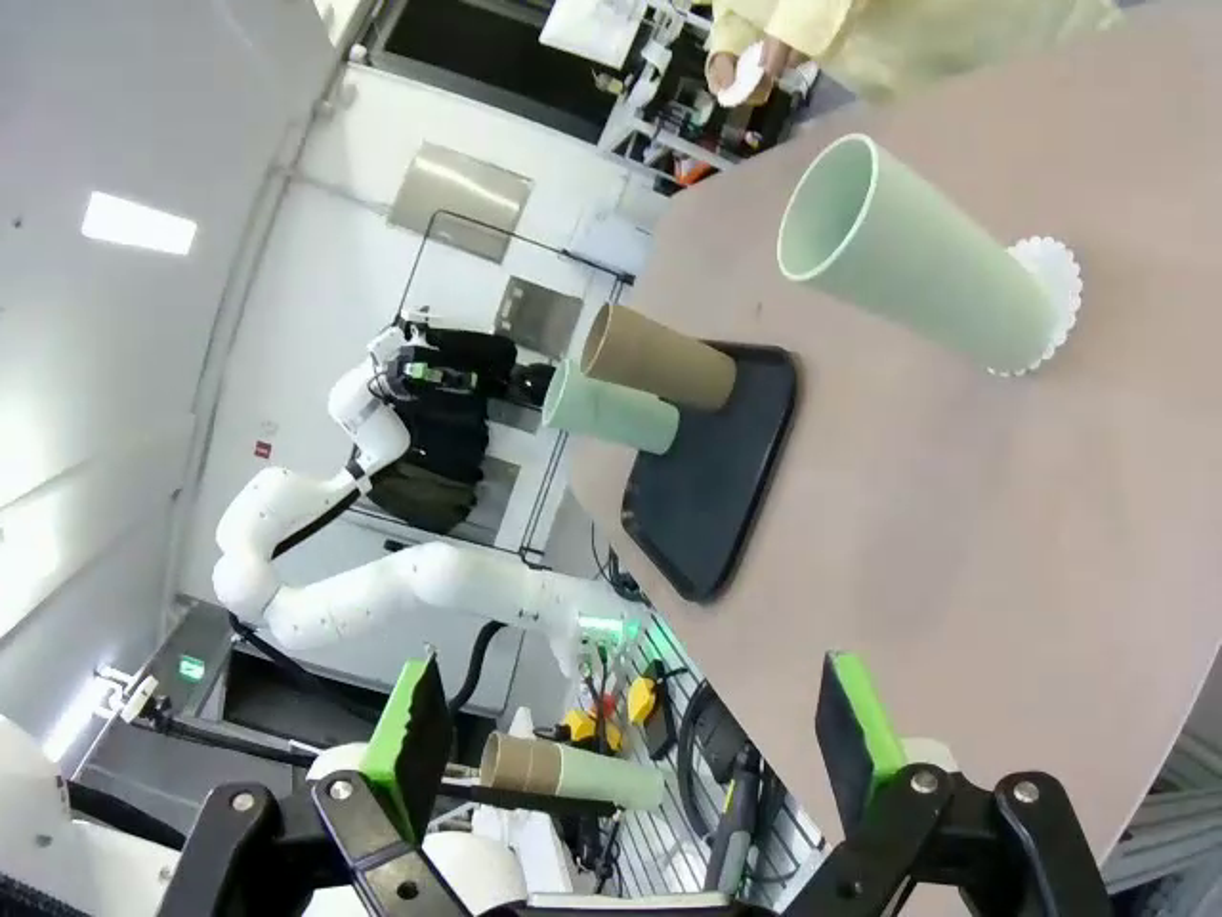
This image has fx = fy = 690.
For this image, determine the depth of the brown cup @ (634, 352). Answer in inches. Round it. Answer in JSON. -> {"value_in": 27}
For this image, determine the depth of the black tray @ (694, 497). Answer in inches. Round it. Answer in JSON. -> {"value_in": 30}
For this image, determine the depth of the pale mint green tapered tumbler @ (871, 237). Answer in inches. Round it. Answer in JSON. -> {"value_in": 12}
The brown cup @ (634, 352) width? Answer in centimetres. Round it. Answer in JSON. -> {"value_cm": 7}
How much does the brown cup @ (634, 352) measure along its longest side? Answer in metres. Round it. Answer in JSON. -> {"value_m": 0.17}
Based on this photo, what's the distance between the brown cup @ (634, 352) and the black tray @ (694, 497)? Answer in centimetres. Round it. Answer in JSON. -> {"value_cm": 18}
